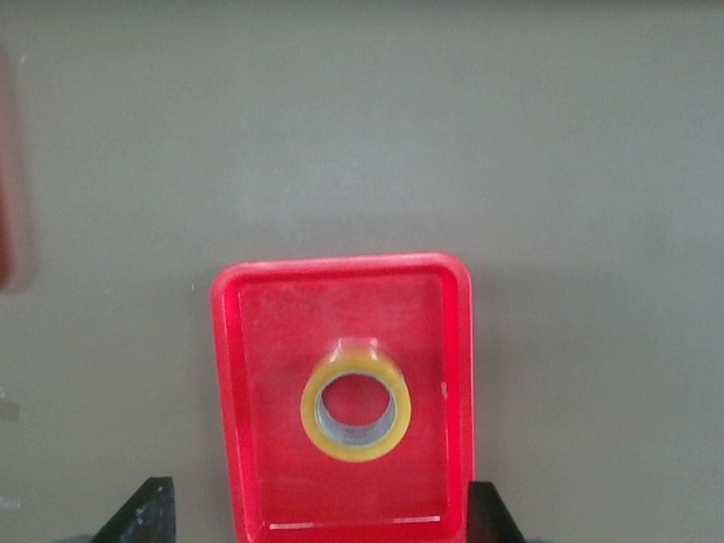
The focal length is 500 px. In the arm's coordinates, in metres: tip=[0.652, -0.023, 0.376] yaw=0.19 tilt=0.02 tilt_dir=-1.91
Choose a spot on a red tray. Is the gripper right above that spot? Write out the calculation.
Red tray: at (307, 502)
Going straight down, the gripper lands at: (348, 320)
Error right in the image ≈ -0.050 m
Error up in the image ≈ -0.213 m
Image right, in the arm's axes = (cos(yaw), sin(yaw)) = (cos(0.19), sin(0.19)) = (0.982, 0.189)
Image up, in the arm's axes = (-sin(yaw), cos(yaw)) = (-0.189, 0.982)
Move = error right × image right + error up × image up = -0.050 × (0.982, 0.189) + (-0.213) × (-0.189, 0.982) = (-0.009, -0.219) m
Target = tip + move = (0.652, -0.023) + (-0.009, -0.219) = (0.643, -0.242) m
Distance to move = √((-0.009)² + (-0.219)²) = 0.219 m
Lined up (within 0.02 m)? 0.219 ≥ 0.02, so no
